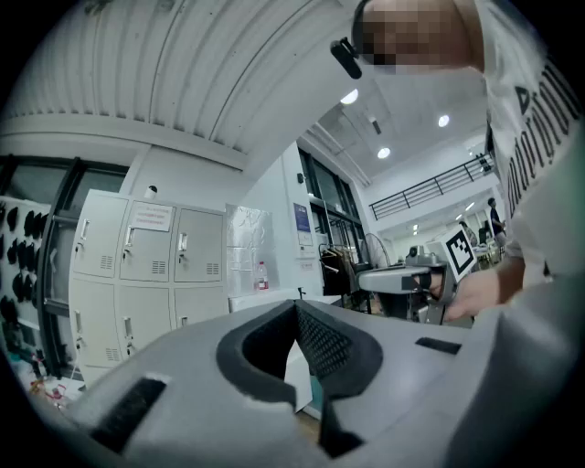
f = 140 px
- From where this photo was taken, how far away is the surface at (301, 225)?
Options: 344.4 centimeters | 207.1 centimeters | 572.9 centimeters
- 207.1 centimeters
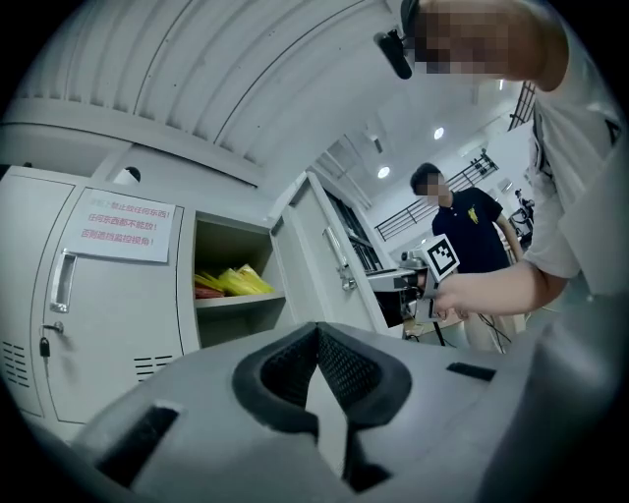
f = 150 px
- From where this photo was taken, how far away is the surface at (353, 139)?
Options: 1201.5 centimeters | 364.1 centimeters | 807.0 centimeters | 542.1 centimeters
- 364.1 centimeters
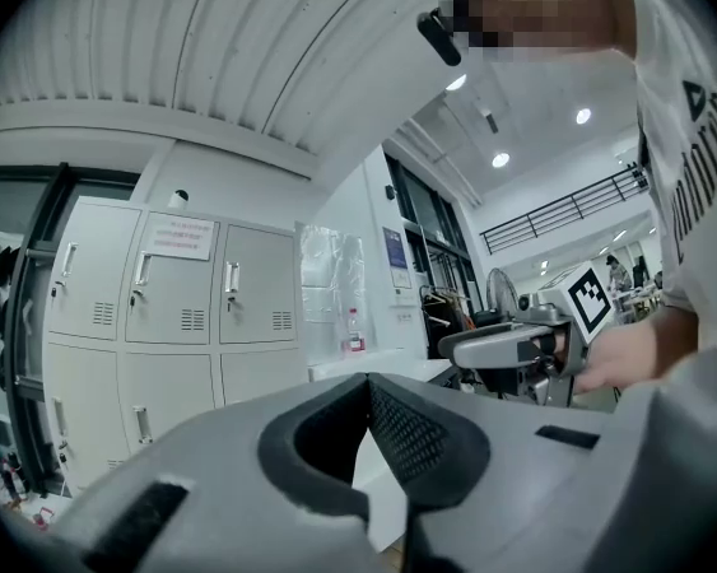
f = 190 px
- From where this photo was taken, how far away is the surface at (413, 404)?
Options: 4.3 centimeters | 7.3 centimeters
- 7.3 centimeters
